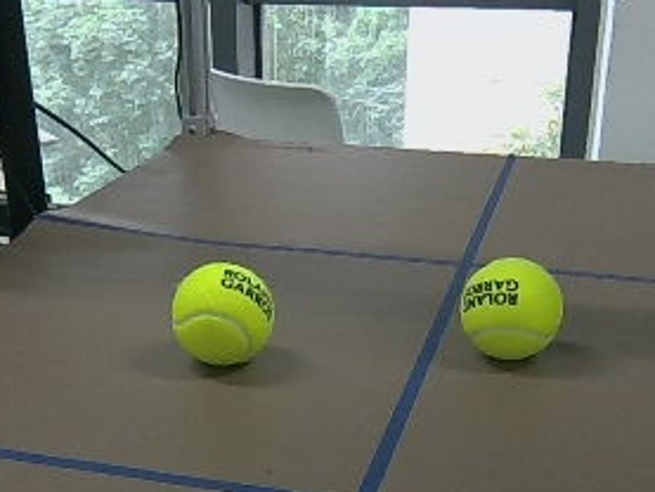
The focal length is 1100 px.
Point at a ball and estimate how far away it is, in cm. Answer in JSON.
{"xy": [221, 308], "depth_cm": 70.8}
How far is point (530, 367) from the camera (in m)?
0.740
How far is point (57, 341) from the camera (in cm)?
77.5
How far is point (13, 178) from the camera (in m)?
1.112
